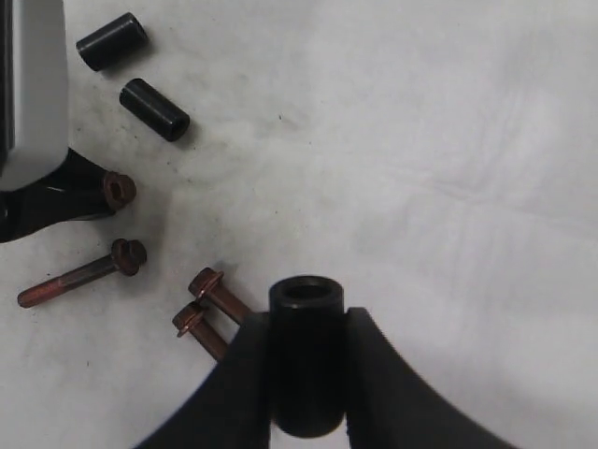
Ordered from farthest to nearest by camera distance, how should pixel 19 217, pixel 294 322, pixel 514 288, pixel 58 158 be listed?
1. pixel 514 288
2. pixel 19 217
3. pixel 58 158
4. pixel 294 322

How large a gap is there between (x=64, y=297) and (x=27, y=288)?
0.022 metres

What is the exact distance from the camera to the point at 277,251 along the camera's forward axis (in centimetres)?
23.6

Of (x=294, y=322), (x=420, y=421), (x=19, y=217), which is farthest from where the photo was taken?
(x=19, y=217)

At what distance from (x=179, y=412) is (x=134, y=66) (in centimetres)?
21.9

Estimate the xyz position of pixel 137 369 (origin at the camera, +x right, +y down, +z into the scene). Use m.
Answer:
(-0.086, 0.087, 0.244)

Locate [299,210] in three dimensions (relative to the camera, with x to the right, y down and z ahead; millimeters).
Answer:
(-1, 3, 236)

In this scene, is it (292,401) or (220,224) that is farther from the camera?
(220,224)

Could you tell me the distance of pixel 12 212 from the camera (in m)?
0.166

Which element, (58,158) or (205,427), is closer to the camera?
(205,427)

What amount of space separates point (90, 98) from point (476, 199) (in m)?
0.212

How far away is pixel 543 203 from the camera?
0.219 metres

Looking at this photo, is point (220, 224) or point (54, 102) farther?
point (220, 224)

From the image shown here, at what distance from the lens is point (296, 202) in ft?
0.774

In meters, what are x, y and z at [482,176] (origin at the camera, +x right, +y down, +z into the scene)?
(0.089, -0.014, 0.223)

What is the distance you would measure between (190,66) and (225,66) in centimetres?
2.0

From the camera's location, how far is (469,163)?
0.224m

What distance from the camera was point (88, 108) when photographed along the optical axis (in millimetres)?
254

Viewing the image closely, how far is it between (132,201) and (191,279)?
0.053 m

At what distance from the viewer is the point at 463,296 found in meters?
0.222

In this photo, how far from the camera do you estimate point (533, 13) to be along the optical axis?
0.224 m

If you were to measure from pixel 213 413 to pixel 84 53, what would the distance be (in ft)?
0.737

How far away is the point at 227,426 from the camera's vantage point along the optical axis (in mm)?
70
